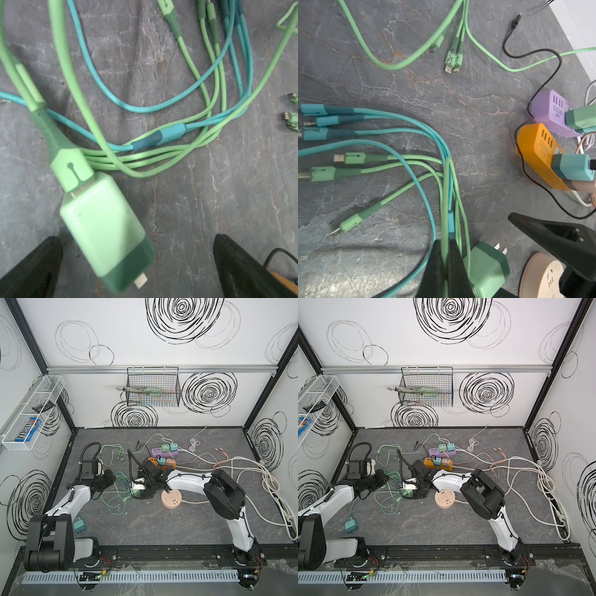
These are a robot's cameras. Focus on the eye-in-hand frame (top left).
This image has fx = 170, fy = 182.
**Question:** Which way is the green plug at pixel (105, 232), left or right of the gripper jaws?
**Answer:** left

